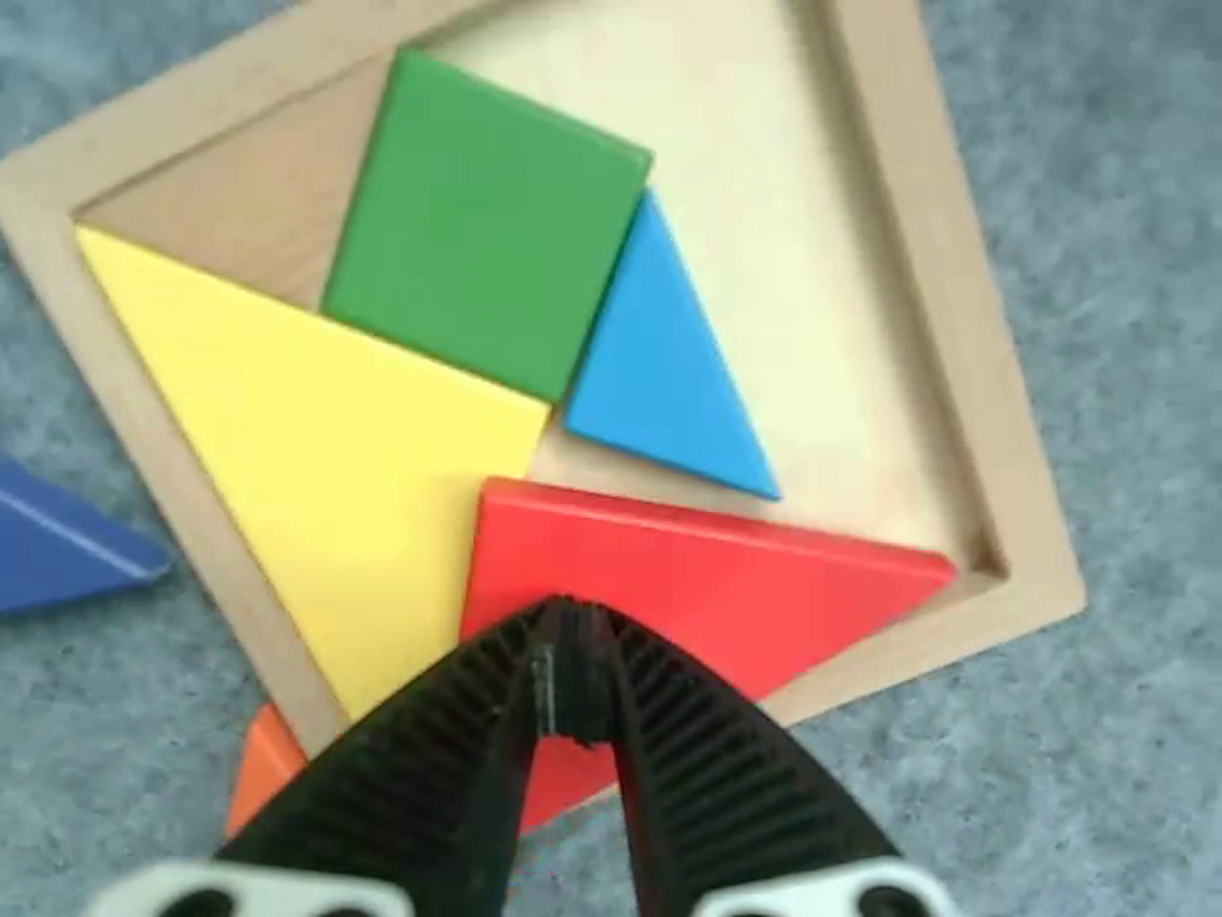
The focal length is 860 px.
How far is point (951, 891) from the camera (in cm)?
14.7
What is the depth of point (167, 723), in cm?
13.9
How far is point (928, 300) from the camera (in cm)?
11.2
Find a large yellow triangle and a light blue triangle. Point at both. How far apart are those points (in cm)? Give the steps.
Large yellow triangle: pixel (308, 461), depth ≈ 11.8 cm
Light blue triangle: pixel (669, 373), depth ≈ 11.4 cm
Difference in the image plane ≈ 5.1 cm
Depth difference = 11.8 - 11.4 = 0.4 cm
Straight-line distance = √(difference in the image plane² + depth difference²) = √(5.1² + 0.4²) = 5.1 cm
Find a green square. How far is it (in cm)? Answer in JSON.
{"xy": [487, 218], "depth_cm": 10.8}
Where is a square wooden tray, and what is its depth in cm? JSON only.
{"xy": [955, 287], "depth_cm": 11.2}
